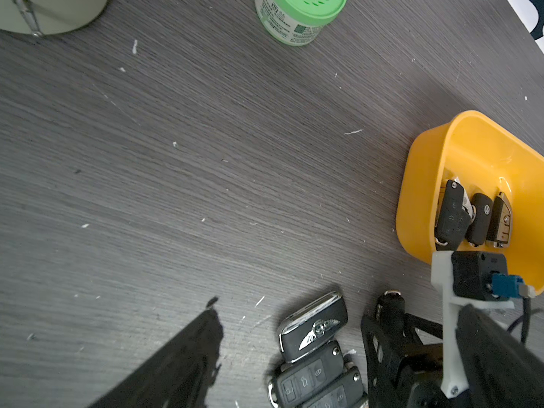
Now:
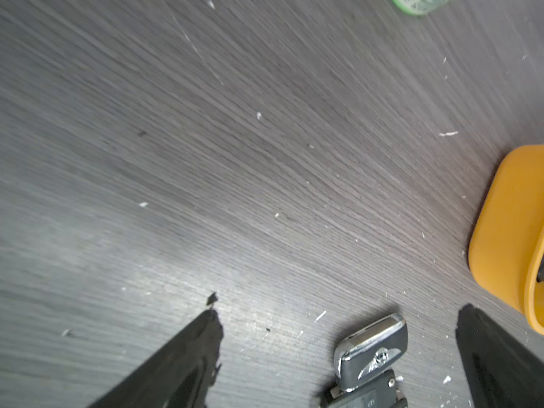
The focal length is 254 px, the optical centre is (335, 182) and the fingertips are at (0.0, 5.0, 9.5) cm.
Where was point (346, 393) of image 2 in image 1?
[291, 365]
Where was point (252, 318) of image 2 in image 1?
[194, 309]
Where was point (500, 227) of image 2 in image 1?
[410, 200]
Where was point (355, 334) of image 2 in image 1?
[296, 313]
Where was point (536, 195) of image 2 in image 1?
[428, 168]
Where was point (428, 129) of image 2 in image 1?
[333, 131]
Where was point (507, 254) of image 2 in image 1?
[418, 223]
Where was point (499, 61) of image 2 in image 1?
[389, 67]
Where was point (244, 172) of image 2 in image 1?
[168, 189]
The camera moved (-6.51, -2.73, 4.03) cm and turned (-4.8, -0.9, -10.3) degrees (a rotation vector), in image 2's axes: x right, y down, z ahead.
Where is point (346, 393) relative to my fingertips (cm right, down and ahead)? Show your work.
In image 1: (291, 365)
Lens distortion: small
Corrected for the turn = (291, 365) rotated by (4.8, 0.9, 10.3) degrees = (269, 324)
Disparity in x = 269 − 346 = -77 px
Pixels from centre = 269 − 335 = -66 px
Depth = (focal length × move right − pixels from centre × move ahead) / disparity = (254 × (-6.51) − (-66) × 4.03) / (-77) = (-1653.54 − (-265.98)) / (-77) = -1387.56 / (-77) = 18.0 cm
Right of the camera ≈ 0.7 cm
Down from the camera ≈ 14.1 cm
Offset = (right, down, depth) − fingertips = (0.7, 14.1, 18.0) − (0.0, 5.0, 9.5) = (0.7, 9.1, 8.5) cm
Would the fingertips close on that exact spot? no
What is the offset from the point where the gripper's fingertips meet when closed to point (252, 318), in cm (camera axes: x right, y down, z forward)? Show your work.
In image 1: (194, 309)
Lens distortion: small
Corrected for the turn = (194, 309) rotated by (4.8, 0.9, 10.3) degrees = (186, 257)
Disparity in x = 186 − 252 = -66 px
Pixels from centre = 186 − 335 = -149 px
Depth = (focal length × move right − pixels from centre × move ahead) / disparity = (254 × (-6.51) − (-149) × 4.03) / (-66) = (-1653.54 − (-600.47)) / (-66) = -1053.07 / (-66) = 16.0 cm
Right of the camera ≈ -5.3 cm
Down from the camera ≈ 8.1 cm
Offset = (right, down, depth) − fingertips = (-5.3, 8.1, 16.0) − (0.0, 5.0, 9.5) = (-5.3, 3.1, 6.5) cm
Would the fingertips close on that exact spot? no
